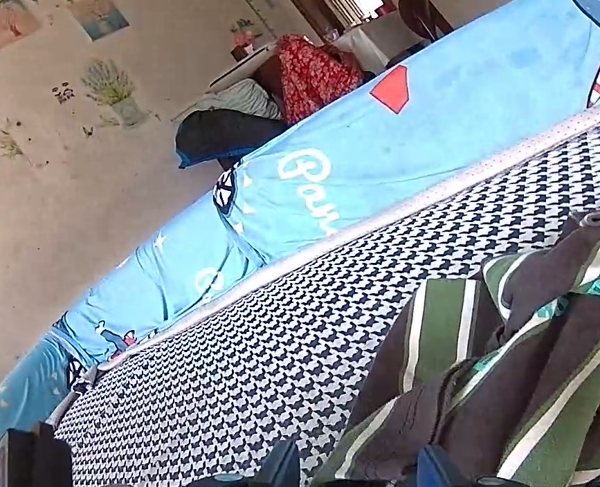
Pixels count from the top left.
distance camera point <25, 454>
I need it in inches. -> 7.3 inches
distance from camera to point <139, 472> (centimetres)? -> 55.2 centimetres
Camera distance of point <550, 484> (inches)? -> 5.9 inches
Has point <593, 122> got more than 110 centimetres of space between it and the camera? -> no
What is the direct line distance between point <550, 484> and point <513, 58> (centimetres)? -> 53.0 centimetres
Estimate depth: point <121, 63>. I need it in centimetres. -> 265.9 centimetres
